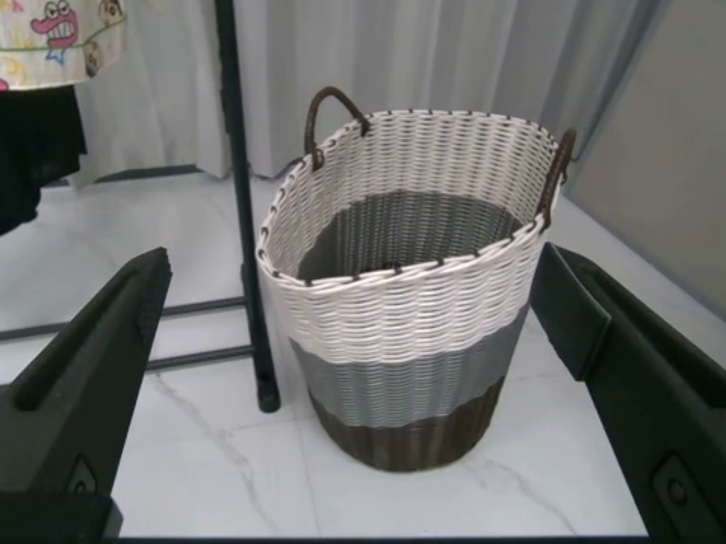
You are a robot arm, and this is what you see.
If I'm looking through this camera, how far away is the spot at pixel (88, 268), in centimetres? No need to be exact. Approximately 112 centimetres.
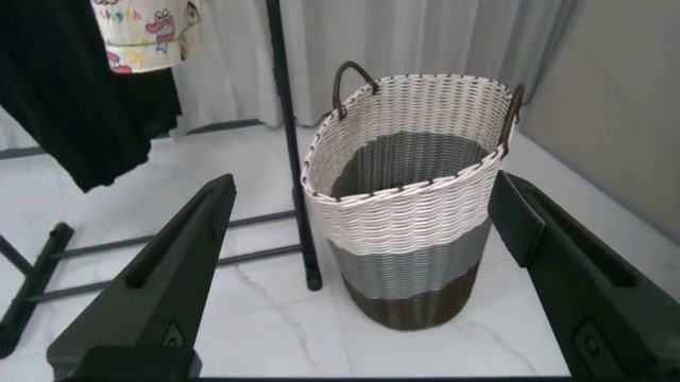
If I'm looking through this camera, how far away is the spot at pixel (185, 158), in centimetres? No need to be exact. Approximately 135 centimetres.
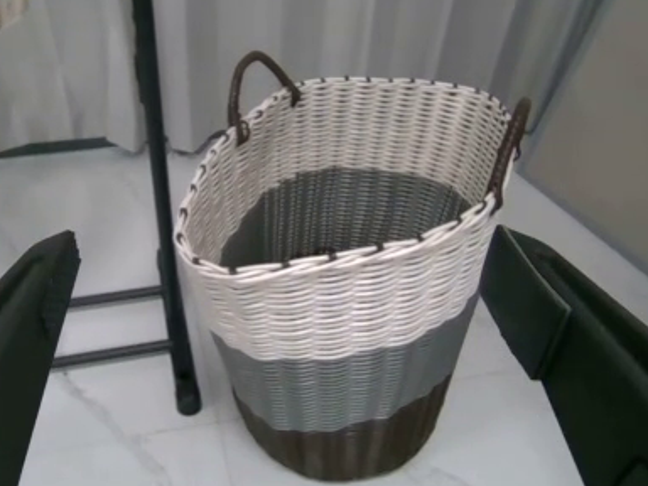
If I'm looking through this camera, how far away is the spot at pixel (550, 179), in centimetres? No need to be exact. Approximately 144 centimetres.
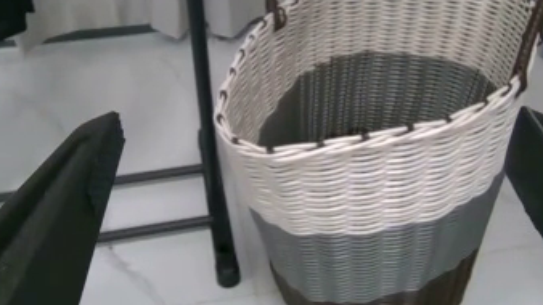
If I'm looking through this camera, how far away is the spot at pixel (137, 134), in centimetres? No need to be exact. Approximately 117 centimetres.
